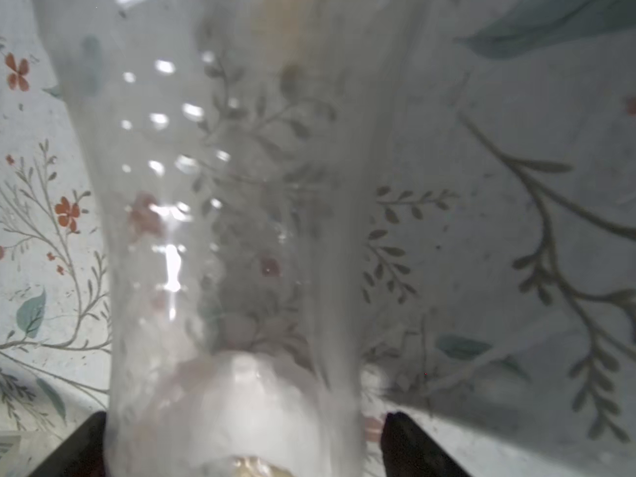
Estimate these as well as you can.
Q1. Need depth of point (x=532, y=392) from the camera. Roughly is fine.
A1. about 103 mm

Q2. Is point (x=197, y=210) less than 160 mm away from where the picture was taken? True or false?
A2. true

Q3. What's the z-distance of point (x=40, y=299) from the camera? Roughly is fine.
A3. about 125 mm

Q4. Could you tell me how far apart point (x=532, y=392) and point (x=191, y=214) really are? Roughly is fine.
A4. about 109 mm

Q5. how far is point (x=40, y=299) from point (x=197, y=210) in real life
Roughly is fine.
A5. about 94 mm

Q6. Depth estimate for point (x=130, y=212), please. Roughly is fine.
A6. about 106 mm

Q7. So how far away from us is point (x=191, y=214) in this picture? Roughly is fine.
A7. about 103 mm

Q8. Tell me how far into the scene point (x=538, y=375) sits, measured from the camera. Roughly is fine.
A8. about 101 mm

